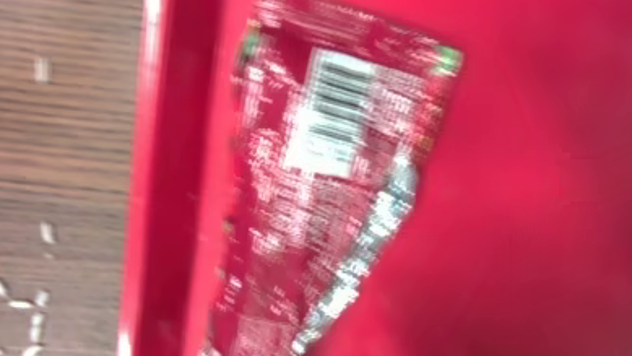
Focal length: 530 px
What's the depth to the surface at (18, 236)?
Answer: Relative to the camera, the surface at (18, 236) sits at a depth of 17.5 cm.
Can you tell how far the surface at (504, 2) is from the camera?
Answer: Looking through the camera, the surface at (504, 2) is about 14.4 cm away.
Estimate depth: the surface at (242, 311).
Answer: As far as I can tell, the surface at (242, 311) is 16.5 cm from the camera.
